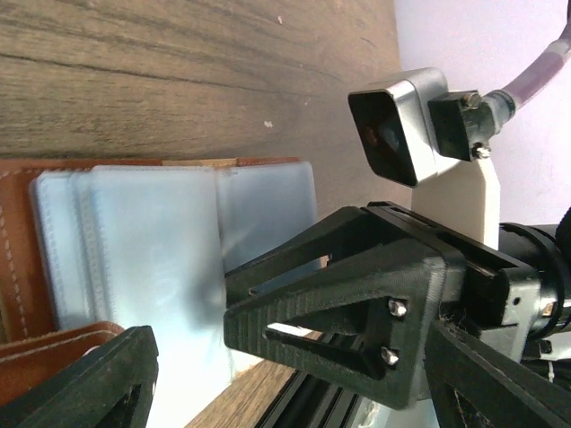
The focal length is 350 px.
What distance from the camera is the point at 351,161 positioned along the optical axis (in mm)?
348

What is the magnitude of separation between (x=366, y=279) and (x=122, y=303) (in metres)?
0.080

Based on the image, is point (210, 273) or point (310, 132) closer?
point (210, 273)

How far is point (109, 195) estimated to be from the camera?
10.7cm

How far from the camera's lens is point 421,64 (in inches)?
24.88

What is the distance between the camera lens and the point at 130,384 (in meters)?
0.081

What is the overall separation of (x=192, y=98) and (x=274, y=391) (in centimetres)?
16.7

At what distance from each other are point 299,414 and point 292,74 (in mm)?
230

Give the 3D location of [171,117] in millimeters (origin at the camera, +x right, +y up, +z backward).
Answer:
(-48, 41, -148)

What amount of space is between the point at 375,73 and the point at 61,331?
1.473 ft

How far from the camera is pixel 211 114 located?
0.169 metres

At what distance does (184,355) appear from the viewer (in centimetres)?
13.3

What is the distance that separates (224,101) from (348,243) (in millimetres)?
94

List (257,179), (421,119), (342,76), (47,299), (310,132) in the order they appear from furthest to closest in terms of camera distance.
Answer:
(342,76), (310,132), (257,179), (421,119), (47,299)

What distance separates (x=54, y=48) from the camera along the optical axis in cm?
10.8

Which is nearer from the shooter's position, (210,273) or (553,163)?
(210,273)

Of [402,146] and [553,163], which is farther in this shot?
[553,163]

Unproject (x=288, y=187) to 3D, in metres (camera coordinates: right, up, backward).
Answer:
(0.002, 0.014, -0.191)

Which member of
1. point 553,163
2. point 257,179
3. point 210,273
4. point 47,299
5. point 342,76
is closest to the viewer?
point 47,299

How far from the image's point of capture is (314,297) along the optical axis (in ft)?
0.411

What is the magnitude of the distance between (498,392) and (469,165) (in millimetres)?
89

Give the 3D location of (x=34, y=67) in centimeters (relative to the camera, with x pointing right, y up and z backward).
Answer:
(-7.3, 4.3, -10.3)

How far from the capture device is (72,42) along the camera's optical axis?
0.113 meters
